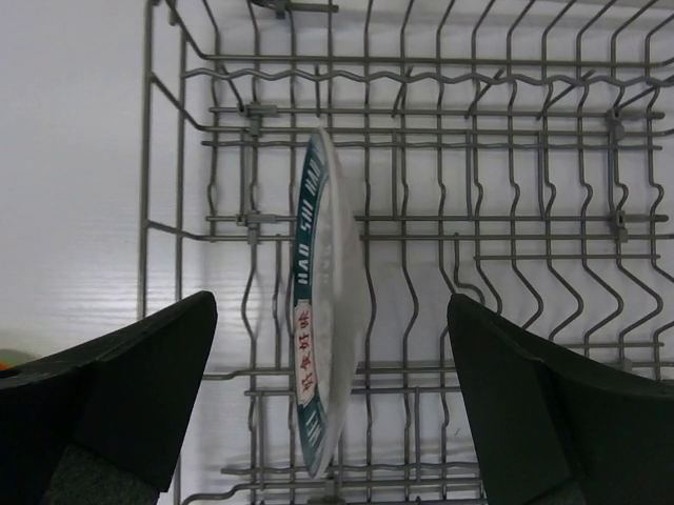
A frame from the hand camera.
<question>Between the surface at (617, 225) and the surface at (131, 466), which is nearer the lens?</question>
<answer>surface at (131, 466)</answer>
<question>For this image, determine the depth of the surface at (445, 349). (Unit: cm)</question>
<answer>31.6</answer>
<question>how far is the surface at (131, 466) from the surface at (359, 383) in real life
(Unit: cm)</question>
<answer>23.3</answer>
